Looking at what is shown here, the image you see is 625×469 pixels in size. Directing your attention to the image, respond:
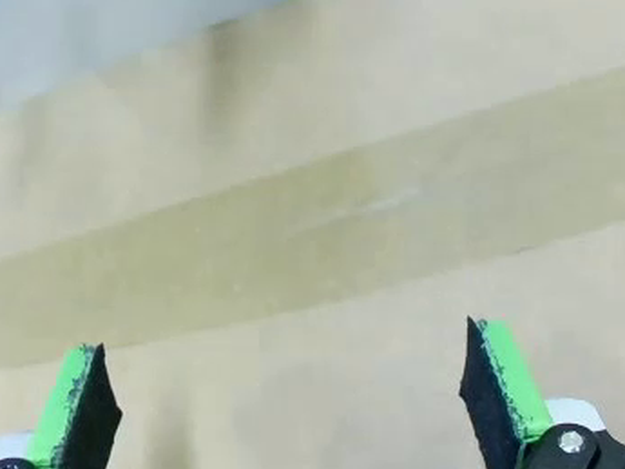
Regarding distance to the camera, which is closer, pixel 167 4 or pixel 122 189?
pixel 122 189

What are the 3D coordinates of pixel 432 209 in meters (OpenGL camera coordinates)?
(0.037, 0.008, -0.200)

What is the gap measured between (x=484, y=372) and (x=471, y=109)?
11.3 centimetres

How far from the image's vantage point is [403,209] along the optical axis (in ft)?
0.664

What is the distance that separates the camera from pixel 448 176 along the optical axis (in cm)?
20.5

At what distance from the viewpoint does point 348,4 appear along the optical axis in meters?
0.267

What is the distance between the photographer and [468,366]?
0.145 metres

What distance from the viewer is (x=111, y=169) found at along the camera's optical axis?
0.808 feet

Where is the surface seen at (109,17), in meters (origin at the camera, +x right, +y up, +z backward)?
(-0.165, 0.178, -0.504)

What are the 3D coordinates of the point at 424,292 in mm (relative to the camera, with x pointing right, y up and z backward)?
(32, -16, -185)

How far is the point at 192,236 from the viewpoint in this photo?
21.7 centimetres

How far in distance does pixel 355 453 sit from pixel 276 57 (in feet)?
0.525

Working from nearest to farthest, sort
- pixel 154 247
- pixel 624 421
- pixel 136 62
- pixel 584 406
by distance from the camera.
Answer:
pixel 584 406
pixel 624 421
pixel 154 247
pixel 136 62

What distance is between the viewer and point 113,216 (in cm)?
23.2

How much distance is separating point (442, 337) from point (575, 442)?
75mm

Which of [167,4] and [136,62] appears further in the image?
[167,4]

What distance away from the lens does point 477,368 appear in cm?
13.7

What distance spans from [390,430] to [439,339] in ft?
0.092

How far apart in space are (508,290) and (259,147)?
101 millimetres

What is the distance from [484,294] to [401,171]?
5.2 cm

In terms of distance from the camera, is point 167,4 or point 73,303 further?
point 167,4

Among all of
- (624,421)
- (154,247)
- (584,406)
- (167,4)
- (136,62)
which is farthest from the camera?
(167,4)

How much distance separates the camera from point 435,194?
0.202 metres
